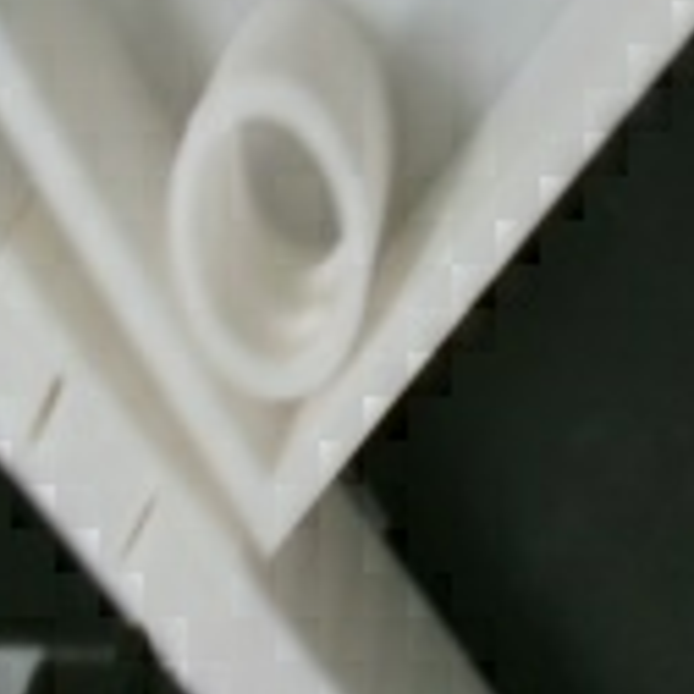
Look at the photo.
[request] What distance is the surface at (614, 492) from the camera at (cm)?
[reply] 17.4 centimeters
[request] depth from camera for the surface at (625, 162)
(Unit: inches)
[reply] 6.1 inches
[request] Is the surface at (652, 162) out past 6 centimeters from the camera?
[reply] yes
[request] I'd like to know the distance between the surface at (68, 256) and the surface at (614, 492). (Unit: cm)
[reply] 10.7 centimeters
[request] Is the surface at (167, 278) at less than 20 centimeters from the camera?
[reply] yes
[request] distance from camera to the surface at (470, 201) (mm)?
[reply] 138 millimeters
